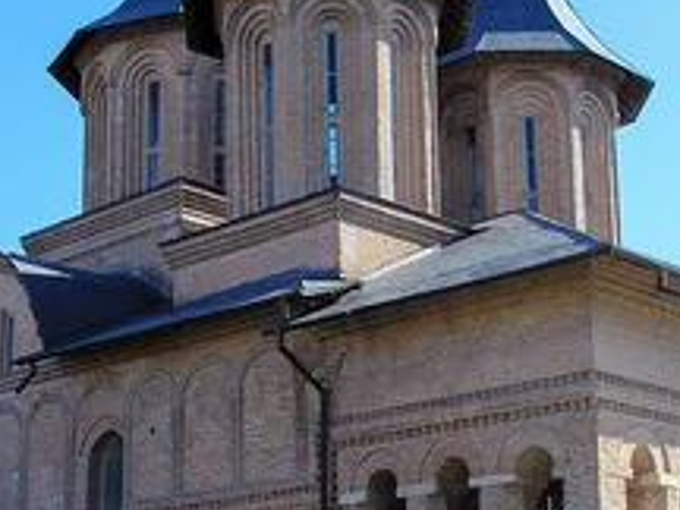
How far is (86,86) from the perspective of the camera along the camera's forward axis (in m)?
28.0

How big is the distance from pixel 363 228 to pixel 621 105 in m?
8.78

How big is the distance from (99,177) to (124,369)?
6170 mm

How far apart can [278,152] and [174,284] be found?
2.39 m

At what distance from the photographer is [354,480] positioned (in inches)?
736

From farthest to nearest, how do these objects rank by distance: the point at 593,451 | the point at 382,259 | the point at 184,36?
the point at 184,36
the point at 382,259
the point at 593,451

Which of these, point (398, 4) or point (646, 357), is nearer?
point (646, 357)

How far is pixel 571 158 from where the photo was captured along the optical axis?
87.5 feet

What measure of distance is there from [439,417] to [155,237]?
27.1 feet

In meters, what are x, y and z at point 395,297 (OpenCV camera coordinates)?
(0.62, 0.48, 18.18)

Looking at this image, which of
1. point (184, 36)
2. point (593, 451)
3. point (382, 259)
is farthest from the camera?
point (184, 36)

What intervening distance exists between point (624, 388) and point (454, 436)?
1.98 m

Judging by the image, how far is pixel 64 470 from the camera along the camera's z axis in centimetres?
2239

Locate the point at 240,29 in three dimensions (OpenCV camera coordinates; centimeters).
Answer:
(-144, -326, 2355)

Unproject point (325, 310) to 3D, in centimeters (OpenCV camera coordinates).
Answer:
(-17, 65, 1926)

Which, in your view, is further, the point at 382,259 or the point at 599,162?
the point at 599,162

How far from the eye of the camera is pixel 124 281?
79.0 feet

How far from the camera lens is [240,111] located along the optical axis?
23.2 m

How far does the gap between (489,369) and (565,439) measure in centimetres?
129

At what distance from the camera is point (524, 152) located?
2673 centimetres

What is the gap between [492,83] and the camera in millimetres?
27021

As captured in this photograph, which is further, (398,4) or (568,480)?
(398,4)

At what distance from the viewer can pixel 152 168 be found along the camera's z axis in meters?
26.5
